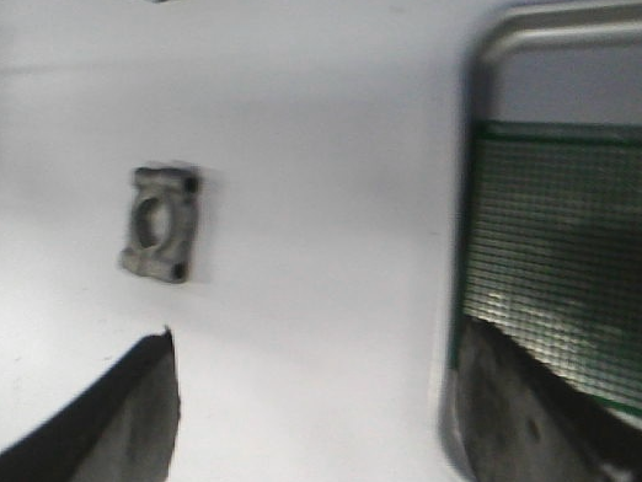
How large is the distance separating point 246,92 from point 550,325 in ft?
0.512

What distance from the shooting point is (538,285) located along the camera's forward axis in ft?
0.605

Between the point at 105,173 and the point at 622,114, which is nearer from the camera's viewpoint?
the point at 622,114

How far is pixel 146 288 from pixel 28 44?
195mm

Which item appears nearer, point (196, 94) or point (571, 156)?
point (571, 156)

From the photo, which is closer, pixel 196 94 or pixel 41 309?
pixel 196 94

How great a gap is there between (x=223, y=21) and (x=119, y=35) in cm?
8.1

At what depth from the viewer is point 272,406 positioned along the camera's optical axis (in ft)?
0.819

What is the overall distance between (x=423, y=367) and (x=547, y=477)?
130 millimetres

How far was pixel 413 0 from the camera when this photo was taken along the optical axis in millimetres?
213

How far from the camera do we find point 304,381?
240 mm

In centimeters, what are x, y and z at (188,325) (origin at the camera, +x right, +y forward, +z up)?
(-6.1, 28.1, -3.9)

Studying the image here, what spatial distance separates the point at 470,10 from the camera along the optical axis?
0.201 metres

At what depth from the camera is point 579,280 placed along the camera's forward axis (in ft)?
0.582

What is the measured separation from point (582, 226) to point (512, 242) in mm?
20

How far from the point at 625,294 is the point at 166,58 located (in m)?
0.228

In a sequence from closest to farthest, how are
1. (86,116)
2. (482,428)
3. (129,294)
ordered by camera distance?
(482,428)
(129,294)
(86,116)

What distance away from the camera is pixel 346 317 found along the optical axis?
0.229 metres

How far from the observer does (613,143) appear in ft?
0.565

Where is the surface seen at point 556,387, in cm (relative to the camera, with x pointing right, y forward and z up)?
(3.4, 9.0, -2.1)

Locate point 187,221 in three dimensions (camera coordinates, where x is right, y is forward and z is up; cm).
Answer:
(-6.1, 27.5, 0.9)

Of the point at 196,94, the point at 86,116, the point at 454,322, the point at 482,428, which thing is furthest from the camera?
the point at 86,116

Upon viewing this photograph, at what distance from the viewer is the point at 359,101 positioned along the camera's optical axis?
227 millimetres
